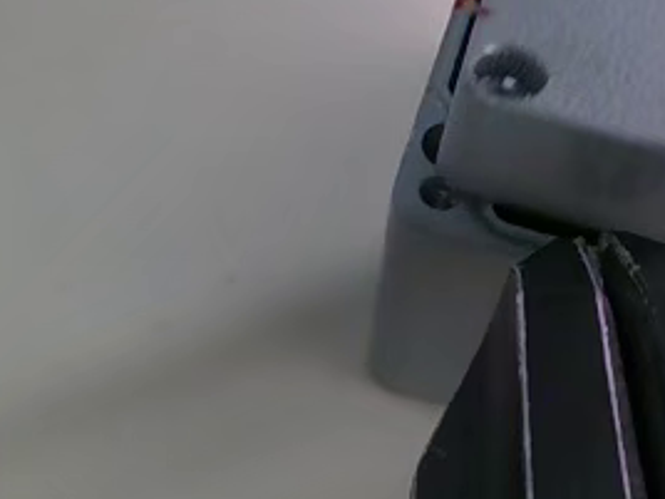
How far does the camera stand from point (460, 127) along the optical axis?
90 millimetres

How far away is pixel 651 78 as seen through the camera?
0.295ft

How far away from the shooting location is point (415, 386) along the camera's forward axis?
5.29 inches

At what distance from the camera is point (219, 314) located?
147 mm

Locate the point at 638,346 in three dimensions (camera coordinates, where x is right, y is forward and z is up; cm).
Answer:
(2.6, 8.0, -0.8)

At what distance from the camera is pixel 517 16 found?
0.306ft

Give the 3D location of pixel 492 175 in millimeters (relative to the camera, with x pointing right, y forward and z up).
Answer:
(16, 94, 7)

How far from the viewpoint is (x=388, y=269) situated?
11.2cm

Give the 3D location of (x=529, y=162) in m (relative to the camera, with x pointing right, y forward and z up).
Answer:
(0.019, 0.091, 0.008)

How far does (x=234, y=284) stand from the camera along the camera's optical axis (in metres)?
0.150

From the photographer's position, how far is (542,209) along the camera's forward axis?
9.6 cm

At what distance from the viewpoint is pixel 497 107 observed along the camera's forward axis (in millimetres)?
87
